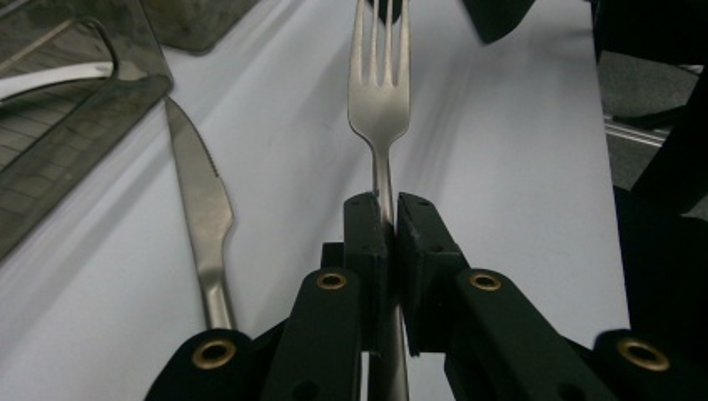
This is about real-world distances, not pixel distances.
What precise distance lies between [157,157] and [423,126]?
5.94 inches

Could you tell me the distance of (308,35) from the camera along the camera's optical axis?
0.873ft

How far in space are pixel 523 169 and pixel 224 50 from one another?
8.27 inches

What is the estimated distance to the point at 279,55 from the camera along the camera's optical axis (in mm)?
251

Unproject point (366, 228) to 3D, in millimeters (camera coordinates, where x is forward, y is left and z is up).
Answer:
(85, -3, -6)

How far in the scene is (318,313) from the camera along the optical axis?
0.201ft

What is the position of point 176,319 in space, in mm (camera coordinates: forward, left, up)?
(147, 73, -49)

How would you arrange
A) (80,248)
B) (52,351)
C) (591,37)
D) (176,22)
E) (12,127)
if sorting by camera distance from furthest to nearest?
1. (591,37)
2. (176,22)
3. (12,127)
4. (80,248)
5. (52,351)

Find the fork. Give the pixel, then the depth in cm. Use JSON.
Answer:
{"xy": [379, 92], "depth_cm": 12.8}

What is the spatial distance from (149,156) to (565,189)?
0.741 feet

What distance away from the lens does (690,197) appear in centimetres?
36.1

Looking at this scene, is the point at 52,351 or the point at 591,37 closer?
the point at 52,351

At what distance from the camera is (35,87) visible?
0.199 meters

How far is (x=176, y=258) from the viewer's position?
163 mm

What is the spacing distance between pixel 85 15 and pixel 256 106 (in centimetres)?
8.9

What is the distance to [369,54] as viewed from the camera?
13.8cm

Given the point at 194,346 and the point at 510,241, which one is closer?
the point at 194,346

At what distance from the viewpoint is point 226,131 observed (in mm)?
209
